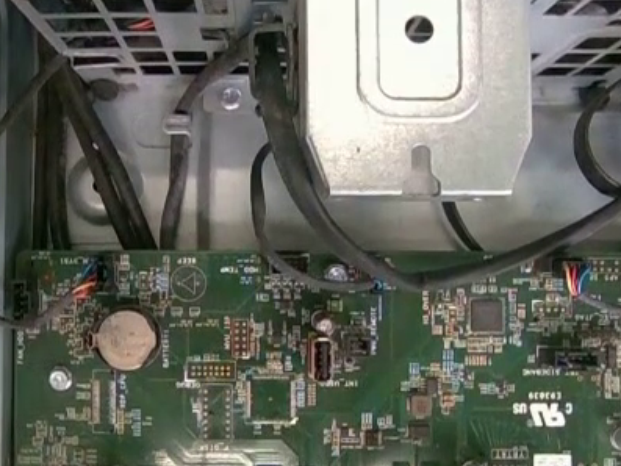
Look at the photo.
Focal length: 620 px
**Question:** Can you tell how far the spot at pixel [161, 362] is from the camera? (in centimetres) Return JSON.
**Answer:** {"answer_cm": 20.8}

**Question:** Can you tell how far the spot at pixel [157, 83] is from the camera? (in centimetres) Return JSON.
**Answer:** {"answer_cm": 22.7}

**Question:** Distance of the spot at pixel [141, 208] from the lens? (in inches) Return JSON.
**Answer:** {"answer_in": 8.7}

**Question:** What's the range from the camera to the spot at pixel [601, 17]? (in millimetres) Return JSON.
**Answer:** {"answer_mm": 179}

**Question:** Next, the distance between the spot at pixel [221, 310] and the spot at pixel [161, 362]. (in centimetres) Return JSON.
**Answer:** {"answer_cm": 2.7}

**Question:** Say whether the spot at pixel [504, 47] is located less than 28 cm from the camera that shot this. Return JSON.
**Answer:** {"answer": true}

